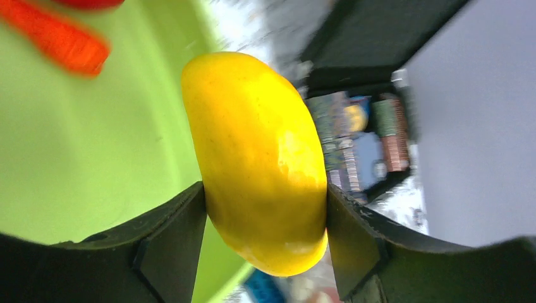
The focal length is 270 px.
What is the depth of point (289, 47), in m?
0.42
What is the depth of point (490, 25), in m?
0.54
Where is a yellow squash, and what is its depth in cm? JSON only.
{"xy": [253, 132], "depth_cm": 11.4}
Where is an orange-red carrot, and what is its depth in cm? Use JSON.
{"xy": [67, 42], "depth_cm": 21.4}
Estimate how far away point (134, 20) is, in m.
0.27
